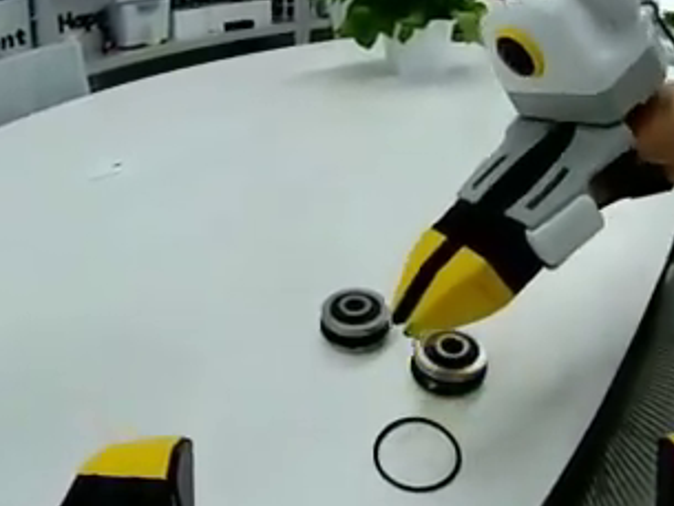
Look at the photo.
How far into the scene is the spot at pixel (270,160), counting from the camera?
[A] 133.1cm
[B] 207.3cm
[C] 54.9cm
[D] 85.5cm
C
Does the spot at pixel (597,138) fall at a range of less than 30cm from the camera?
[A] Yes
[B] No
A
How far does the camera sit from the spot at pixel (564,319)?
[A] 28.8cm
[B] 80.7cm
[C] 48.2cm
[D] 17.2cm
A
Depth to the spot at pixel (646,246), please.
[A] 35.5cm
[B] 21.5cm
A
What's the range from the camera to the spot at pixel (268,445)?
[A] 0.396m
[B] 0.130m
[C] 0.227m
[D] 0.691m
C
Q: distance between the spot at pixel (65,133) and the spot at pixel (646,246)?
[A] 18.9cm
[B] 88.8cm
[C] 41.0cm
B
